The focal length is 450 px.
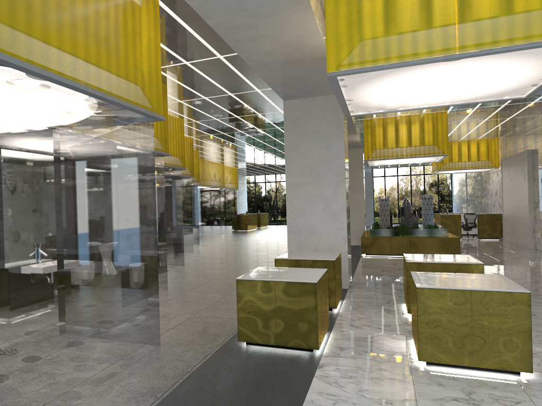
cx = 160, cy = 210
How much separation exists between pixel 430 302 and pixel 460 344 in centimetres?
65

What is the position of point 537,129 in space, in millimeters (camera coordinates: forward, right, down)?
(19833, 16533, -3544)

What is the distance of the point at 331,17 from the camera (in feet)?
20.5

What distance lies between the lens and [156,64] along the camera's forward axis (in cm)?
759

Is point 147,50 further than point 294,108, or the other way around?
point 294,108

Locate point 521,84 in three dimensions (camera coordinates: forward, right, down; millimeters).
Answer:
(7104, 5675, -1977)

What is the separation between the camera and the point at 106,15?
6219 mm

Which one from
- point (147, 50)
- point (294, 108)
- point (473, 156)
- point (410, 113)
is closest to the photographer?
point (147, 50)

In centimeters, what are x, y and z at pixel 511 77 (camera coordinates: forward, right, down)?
(671, 521, -196)

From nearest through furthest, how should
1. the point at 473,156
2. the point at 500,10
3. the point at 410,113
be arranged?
the point at 500,10, the point at 410,113, the point at 473,156

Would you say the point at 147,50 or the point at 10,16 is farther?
the point at 147,50

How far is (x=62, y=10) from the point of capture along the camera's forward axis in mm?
5342

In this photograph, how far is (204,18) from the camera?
7.21 m

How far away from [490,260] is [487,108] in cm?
591

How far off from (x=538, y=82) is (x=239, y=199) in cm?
4371

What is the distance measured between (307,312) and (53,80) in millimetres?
5006

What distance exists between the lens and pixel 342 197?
12412 millimetres

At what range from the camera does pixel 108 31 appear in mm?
6255

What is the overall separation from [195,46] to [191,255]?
43.9 feet

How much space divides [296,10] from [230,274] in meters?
10.2

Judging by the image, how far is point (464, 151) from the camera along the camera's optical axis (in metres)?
26.8

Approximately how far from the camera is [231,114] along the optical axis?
57.5 feet

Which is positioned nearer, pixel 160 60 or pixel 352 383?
pixel 352 383
